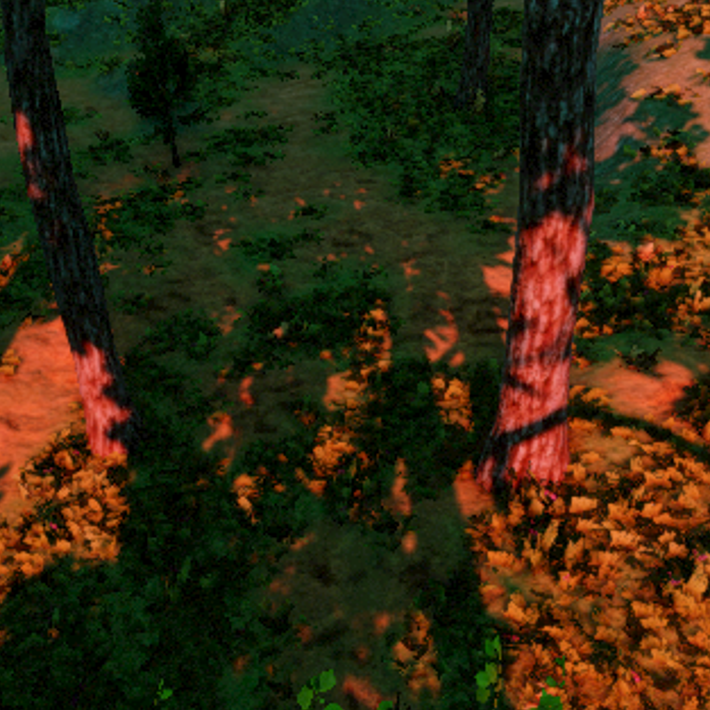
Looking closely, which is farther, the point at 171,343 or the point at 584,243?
the point at 171,343

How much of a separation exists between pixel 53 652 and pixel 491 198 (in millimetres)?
12996

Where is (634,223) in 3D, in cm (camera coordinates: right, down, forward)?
(517, -234, 1450)

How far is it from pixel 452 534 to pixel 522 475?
1163 mm

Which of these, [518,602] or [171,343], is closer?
[518,602]

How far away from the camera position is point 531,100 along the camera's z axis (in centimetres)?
723

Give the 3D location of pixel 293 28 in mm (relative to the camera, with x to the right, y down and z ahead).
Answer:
(-2202, -10827, 26237)

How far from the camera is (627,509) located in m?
8.70

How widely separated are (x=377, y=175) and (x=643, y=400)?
10.1m

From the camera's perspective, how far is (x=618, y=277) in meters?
13.5

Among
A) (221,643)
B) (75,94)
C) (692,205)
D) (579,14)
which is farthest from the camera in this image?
(75,94)

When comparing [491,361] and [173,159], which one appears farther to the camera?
[173,159]

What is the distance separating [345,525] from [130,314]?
6.60 m

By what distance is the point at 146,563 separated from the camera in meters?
8.74

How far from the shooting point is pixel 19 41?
25.7ft

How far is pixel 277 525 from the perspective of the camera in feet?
30.5

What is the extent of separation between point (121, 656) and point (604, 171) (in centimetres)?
1377

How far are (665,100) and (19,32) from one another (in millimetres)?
13524

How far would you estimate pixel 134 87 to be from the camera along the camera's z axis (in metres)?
18.1

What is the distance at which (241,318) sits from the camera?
13276mm

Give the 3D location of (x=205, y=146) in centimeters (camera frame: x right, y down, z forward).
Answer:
(-411, -547, 2026)

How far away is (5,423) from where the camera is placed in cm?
1096

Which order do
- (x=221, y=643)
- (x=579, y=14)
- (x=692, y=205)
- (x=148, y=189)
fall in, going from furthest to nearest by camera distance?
(x=148, y=189) → (x=692, y=205) → (x=221, y=643) → (x=579, y=14)
